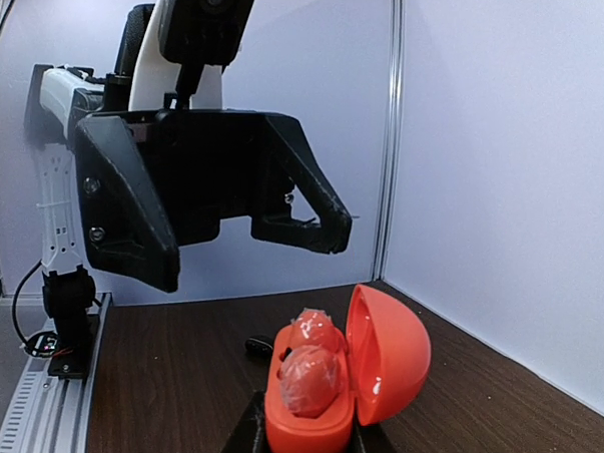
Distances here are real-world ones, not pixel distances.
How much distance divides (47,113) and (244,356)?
48.7cm

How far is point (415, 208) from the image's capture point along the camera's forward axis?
32.94 inches

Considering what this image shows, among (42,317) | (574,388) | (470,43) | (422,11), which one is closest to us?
(574,388)

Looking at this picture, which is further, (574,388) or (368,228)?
(368,228)

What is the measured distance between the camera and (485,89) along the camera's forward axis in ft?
1.988

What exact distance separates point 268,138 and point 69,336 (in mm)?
526

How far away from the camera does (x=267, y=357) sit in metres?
0.542

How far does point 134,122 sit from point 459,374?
0.587 m

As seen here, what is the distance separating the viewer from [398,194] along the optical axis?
0.899m

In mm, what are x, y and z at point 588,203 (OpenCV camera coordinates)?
(479, -37, 426)

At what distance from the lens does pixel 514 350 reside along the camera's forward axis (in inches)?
21.66

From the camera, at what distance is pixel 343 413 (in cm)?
6.6

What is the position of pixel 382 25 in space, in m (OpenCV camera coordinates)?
(0.220, -0.550, 0.803)

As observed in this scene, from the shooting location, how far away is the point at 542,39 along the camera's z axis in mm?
461

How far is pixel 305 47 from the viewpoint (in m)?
0.738

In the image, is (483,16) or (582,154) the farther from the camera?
(483,16)

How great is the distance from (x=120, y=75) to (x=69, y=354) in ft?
1.540

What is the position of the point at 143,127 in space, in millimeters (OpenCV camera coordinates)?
(-73, -46, 142)

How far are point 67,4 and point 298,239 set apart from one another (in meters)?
0.766

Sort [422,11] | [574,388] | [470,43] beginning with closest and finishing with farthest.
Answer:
[574,388] < [470,43] < [422,11]

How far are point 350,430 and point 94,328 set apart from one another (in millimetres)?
645

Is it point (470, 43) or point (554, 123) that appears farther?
point (470, 43)

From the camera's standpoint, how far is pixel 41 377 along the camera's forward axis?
380 mm
